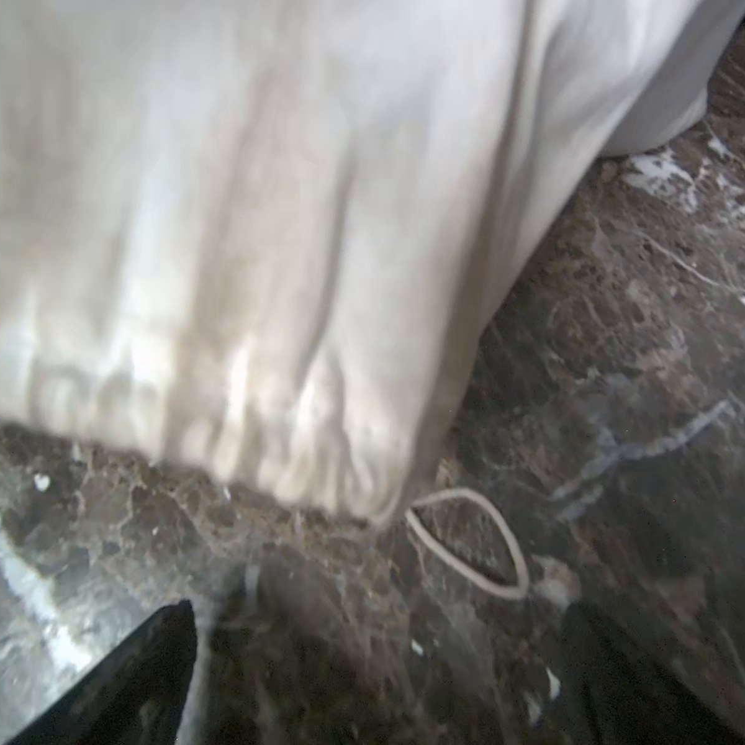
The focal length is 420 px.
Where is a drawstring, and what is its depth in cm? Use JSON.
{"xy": [505, 591], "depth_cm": 11.5}
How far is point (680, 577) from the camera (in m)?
0.119
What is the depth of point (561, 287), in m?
0.151
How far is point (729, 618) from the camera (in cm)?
11.6
